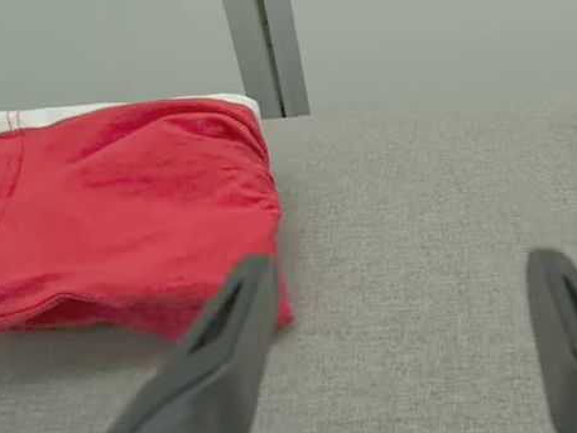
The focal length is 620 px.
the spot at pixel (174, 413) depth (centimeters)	8
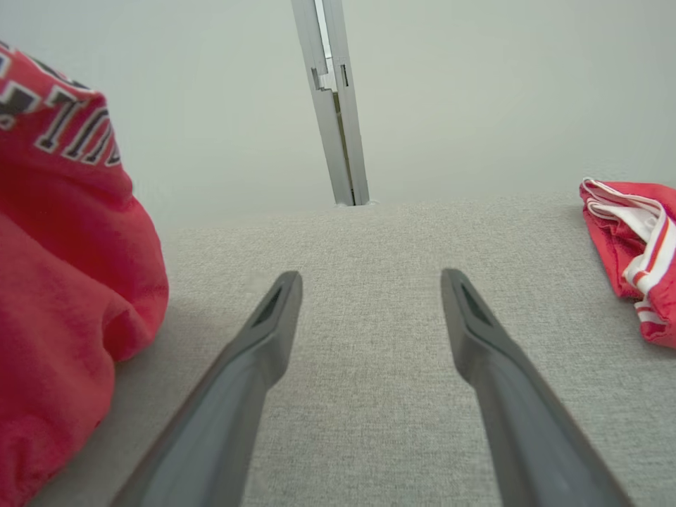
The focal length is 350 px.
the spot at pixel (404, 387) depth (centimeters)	20
